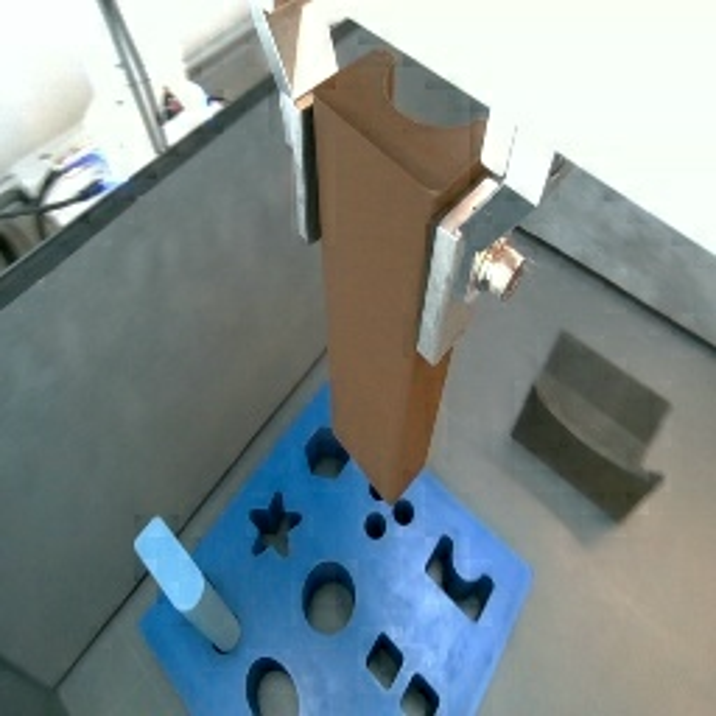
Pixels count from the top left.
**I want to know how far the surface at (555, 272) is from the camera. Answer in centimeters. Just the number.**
57.4

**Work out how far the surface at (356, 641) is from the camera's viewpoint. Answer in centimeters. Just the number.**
33.6

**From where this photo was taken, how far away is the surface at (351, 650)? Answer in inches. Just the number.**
13.1

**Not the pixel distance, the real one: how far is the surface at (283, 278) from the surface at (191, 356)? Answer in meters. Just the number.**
0.119

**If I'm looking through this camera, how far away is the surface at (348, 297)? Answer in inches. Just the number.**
6.6

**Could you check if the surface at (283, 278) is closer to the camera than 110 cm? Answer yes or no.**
Yes.

